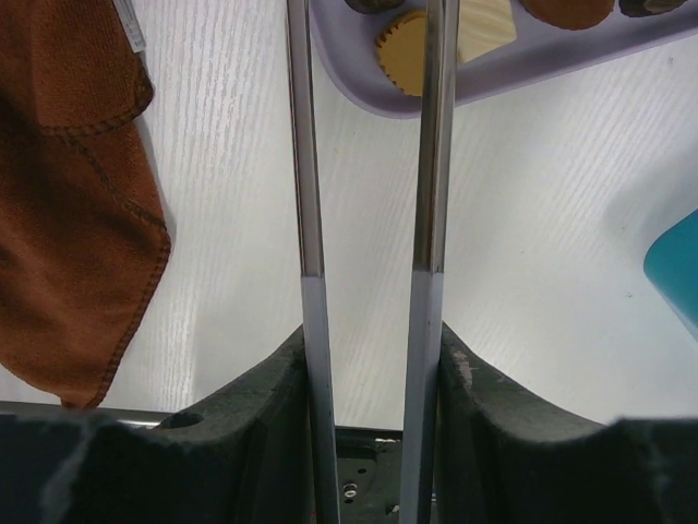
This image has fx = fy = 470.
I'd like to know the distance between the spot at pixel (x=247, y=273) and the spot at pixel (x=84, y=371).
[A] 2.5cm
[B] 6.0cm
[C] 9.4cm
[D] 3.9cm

C

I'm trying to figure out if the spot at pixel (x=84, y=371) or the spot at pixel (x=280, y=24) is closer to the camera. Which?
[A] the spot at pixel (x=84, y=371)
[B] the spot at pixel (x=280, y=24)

B

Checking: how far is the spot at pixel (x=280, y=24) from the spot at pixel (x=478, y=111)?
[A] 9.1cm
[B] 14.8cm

A

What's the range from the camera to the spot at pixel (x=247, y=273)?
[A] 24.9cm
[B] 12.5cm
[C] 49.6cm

A

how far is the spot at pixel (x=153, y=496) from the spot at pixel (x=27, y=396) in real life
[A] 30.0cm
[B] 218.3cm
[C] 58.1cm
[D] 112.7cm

A

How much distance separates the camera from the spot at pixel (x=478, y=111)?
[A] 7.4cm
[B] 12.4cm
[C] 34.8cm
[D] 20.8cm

D

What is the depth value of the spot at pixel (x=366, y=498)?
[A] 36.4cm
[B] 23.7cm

A

